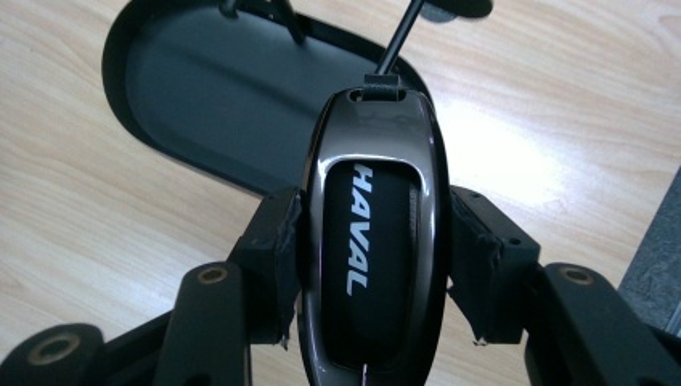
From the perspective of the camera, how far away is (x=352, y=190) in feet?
0.274

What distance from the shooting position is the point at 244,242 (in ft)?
0.236

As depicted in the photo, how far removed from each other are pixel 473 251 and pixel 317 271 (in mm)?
36

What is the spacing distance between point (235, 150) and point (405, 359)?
0.278 meters

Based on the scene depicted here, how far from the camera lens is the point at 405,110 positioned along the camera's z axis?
0.090 m

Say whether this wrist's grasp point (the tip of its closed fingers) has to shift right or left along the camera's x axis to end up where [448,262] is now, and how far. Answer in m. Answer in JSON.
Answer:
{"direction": "right", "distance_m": 0.018}

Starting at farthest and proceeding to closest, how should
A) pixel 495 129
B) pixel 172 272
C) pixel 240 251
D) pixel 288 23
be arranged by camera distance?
pixel 172 272 → pixel 495 129 → pixel 288 23 → pixel 240 251

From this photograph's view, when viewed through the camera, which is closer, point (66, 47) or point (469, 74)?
point (469, 74)

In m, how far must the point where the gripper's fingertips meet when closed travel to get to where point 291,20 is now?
0.228

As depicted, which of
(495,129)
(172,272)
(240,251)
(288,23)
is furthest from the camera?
(172,272)

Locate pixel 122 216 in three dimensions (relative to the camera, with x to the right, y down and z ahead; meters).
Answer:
(-0.209, 0.023, 0.334)

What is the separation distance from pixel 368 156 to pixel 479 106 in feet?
0.864

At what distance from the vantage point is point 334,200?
84 mm

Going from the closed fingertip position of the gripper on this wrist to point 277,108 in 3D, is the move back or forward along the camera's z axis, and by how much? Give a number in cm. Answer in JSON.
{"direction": "forward", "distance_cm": 20.8}

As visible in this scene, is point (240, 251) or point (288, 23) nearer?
point (240, 251)

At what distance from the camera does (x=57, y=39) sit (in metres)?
0.335

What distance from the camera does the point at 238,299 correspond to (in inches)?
2.36

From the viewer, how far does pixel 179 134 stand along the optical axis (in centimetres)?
32.7

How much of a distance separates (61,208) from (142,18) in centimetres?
19.8

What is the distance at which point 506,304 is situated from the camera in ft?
0.234

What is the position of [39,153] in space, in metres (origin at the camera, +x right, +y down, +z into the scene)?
(-0.294, -0.038, 0.339)

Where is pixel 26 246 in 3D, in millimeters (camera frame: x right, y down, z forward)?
(-310, 54, 343)

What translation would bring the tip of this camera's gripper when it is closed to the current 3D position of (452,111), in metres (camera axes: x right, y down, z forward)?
(0.091, -0.078, 0.198)

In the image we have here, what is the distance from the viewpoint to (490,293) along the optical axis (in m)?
0.071

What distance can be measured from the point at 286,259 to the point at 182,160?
0.946ft

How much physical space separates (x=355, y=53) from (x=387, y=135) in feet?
0.833

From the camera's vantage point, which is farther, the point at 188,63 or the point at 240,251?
the point at 188,63
